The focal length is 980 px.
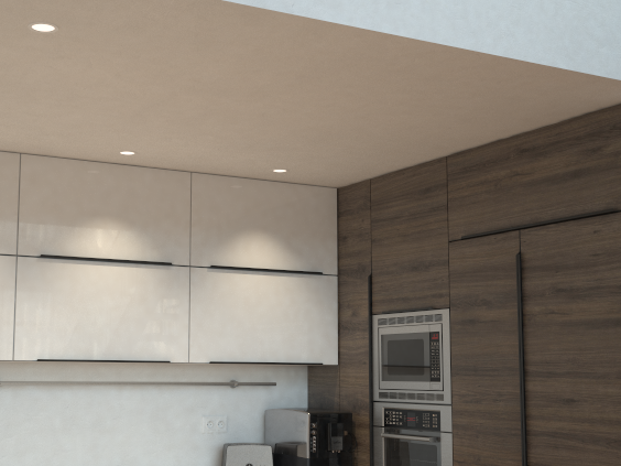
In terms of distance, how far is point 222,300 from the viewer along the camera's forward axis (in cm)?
484

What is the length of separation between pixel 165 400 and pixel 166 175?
3.79 ft

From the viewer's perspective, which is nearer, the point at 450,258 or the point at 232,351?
the point at 450,258

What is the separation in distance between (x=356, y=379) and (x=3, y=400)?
1.75m

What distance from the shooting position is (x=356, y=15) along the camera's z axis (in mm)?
2863

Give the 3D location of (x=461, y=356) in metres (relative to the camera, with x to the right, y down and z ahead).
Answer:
(0.66, 0.54, 4.33)

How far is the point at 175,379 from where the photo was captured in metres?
4.99

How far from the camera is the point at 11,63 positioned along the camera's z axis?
3126 millimetres

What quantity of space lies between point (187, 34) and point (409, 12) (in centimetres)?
67

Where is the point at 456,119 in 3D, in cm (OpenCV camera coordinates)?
(57, -45, 390)

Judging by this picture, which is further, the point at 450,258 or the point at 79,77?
the point at 450,258

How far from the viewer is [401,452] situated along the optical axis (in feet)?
20.4

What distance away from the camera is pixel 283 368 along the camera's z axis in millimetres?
5334

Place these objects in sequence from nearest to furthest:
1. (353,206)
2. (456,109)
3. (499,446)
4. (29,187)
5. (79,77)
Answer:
1. (79,77)
2. (456,109)
3. (499,446)
4. (29,187)
5. (353,206)

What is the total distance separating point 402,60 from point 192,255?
1954mm

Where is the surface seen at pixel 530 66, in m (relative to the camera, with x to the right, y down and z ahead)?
(0.71, -0.54, 3.25)

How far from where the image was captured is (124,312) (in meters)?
4.56

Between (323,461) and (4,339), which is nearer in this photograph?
(4,339)

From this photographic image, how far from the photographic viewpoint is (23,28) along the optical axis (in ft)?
9.22

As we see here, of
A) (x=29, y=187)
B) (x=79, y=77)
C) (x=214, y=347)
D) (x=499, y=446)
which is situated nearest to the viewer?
(x=79, y=77)

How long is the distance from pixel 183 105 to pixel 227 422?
6.83 feet

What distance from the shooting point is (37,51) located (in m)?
3.01

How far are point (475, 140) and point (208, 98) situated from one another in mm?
1279
